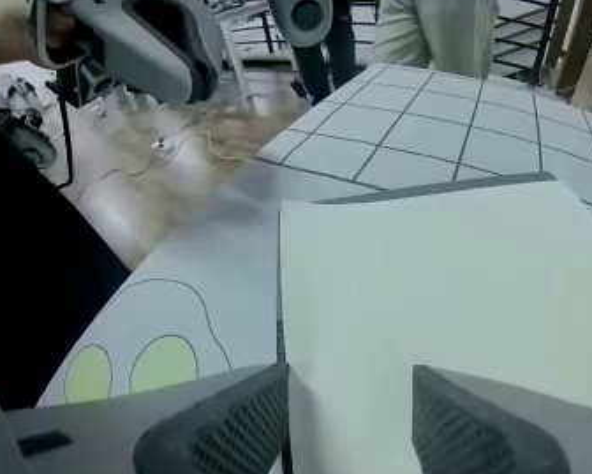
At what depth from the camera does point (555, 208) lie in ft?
0.429

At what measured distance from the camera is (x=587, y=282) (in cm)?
9.6

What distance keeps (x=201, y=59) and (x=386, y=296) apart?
17.5 centimetres

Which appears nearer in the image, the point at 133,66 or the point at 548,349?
the point at 548,349

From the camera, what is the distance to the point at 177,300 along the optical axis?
163mm

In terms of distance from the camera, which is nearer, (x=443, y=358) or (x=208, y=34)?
(x=443, y=358)

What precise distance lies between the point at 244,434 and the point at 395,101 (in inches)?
12.17

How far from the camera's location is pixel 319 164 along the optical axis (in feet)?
0.699

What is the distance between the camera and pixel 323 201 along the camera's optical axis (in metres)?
0.186

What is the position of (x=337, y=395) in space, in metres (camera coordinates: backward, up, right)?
(-0.109, -0.072, 0.016)

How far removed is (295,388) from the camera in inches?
4.56

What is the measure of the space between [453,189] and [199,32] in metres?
0.206

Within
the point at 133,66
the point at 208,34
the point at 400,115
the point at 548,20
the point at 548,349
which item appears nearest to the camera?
the point at 548,349

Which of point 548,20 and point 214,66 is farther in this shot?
point 548,20

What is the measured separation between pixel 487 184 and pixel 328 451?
0.195 meters

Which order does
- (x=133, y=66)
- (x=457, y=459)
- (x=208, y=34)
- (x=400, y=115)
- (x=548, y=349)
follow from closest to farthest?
1. (x=457, y=459)
2. (x=548, y=349)
3. (x=133, y=66)
4. (x=208, y=34)
5. (x=400, y=115)

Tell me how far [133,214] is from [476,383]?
6.183 feet

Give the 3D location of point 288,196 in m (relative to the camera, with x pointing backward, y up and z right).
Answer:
(-0.197, 0.030, -0.006)

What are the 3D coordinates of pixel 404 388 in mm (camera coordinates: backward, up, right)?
(-102, -69, 46)

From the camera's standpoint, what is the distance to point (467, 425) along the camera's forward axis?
5.6cm

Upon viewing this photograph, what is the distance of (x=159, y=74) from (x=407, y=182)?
17.4cm

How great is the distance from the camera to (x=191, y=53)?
0.470 feet

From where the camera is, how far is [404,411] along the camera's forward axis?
0.316ft
